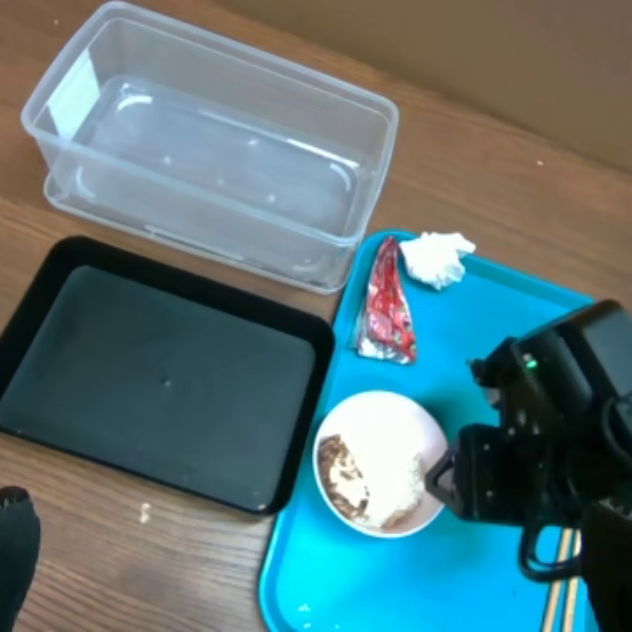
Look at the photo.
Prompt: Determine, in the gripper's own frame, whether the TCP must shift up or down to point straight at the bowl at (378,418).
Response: down

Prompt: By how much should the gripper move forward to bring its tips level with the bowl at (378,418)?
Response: 34.9 centimetres

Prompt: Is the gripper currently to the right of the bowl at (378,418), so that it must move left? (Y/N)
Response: N

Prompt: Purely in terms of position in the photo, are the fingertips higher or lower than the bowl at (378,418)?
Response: lower

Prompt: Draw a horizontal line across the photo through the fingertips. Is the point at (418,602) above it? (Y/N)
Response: N

